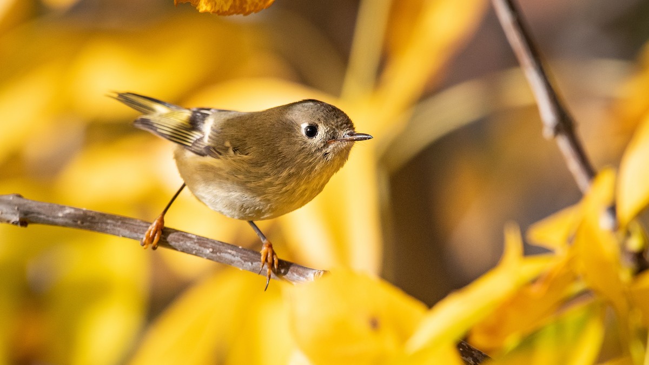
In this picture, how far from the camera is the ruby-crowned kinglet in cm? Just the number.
31.5

